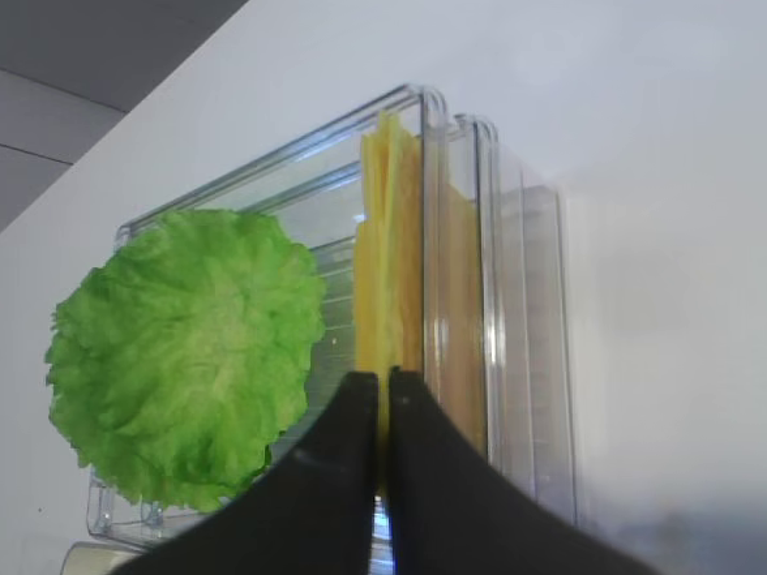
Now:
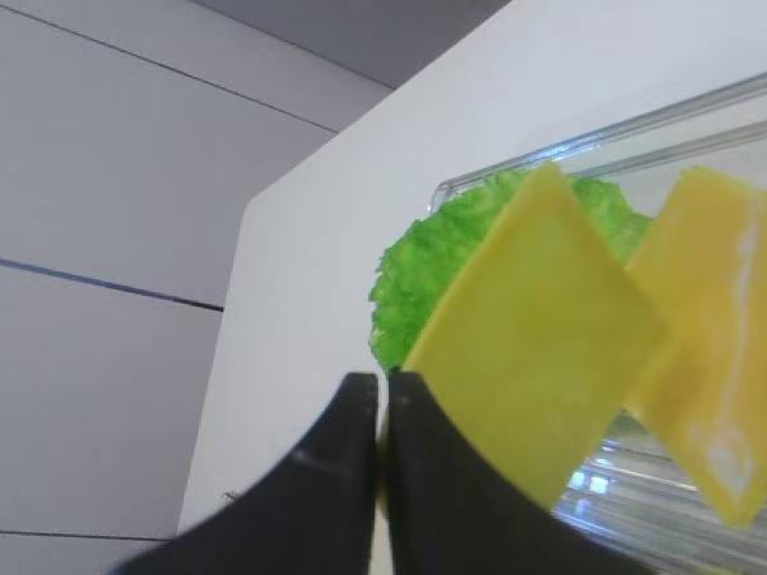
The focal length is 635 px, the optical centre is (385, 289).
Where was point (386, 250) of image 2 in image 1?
[59, 305]
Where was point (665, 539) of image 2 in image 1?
hidden
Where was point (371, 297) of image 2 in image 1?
[47, 359]
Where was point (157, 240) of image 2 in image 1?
out of view
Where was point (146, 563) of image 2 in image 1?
on the gripper
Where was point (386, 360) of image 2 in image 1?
[68, 425]
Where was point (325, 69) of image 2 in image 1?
[70, 104]
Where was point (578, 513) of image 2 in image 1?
hidden
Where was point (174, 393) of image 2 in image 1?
out of view
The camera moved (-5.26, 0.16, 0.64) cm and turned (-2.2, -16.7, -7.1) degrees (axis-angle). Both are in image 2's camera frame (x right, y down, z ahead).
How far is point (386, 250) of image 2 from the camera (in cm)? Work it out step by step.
In image 1: (59, 305)
Lens distortion: small
Without the rotation = (59, 305) rotated by (2.2, 16.7, 7.1) degrees = (269, 254)
Parallax in x = 269 - 386 = -117 px
Pixels from centre = 269 - 385 = -116 px
Depth = (focal length * move right - pixels from centre * move ahead) / parallax = (635 * (-5.26) - (-116) * 0.64) / (-117) = (-3340.1 - (-74.24)) / (-117) = -3265.86 / (-117) = 27.9 cm
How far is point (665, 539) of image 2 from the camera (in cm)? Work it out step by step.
In image 1: hidden, so can't triangulate
Depth by eye ~ 21.6 cm
